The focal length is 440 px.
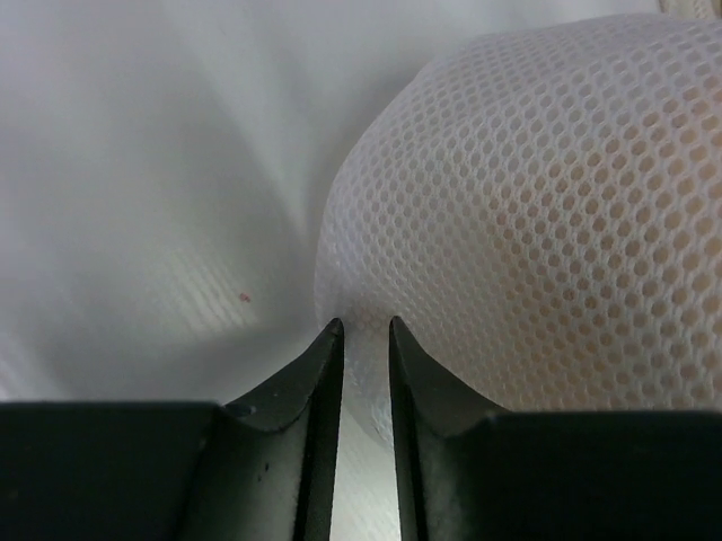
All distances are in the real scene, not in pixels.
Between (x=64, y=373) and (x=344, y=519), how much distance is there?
0.104 metres

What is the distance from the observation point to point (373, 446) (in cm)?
16.7

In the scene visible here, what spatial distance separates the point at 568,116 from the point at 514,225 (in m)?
0.029

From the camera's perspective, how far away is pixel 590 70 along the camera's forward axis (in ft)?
0.357

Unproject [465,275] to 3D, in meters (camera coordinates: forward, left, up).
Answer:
(0.126, -0.028, -0.001)

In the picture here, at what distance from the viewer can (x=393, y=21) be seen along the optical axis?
182mm

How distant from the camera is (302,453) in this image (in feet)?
0.215

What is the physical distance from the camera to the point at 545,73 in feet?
0.387

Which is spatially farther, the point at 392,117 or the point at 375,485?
the point at 375,485

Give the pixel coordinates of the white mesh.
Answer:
(542,225)

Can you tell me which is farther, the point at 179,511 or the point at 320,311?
the point at 320,311

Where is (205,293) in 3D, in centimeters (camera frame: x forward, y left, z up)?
(13.5, 4.9, -0.6)

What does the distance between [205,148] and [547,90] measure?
100 millimetres

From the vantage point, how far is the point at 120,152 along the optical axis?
4.84 inches

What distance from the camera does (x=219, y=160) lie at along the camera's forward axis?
0.139m

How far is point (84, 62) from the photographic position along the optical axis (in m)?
0.119

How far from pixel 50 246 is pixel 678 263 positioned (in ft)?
0.489

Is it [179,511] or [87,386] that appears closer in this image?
[179,511]
